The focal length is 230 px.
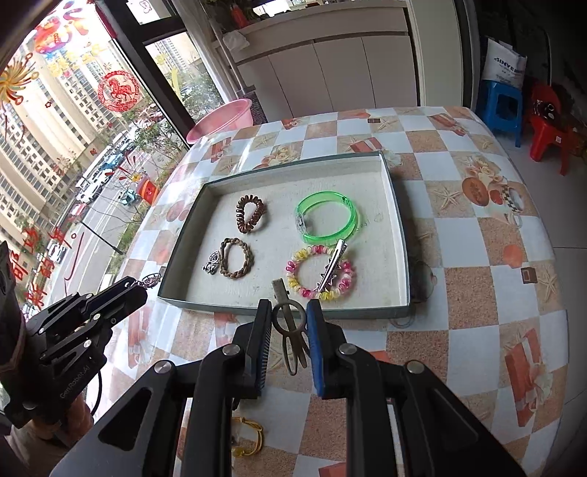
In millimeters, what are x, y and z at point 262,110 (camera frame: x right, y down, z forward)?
(-160, -894, 1241)

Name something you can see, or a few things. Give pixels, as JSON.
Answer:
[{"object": "bronze clip", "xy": [290, 330]}, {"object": "yellow tie", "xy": [248, 437]}]

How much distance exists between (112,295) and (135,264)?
0.248 m

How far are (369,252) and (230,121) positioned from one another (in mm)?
930

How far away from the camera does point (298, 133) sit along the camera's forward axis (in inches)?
16.39

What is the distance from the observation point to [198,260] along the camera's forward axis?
12.43 inches

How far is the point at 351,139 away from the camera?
354 millimetres

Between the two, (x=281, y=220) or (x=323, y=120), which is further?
(x=323, y=120)

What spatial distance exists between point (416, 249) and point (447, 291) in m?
0.059

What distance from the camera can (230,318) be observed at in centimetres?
25.0

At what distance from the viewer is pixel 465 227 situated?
20.5cm

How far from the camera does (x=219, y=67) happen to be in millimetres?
1064

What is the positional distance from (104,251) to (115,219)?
0.579 feet

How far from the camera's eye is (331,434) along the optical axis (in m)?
0.152

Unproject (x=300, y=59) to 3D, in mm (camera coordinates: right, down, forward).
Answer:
(79, -1149, 990)

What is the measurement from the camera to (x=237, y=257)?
0.288m

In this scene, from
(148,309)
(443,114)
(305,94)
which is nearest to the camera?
(148,309)

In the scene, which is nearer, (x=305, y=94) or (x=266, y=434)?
(x=266, y=434)
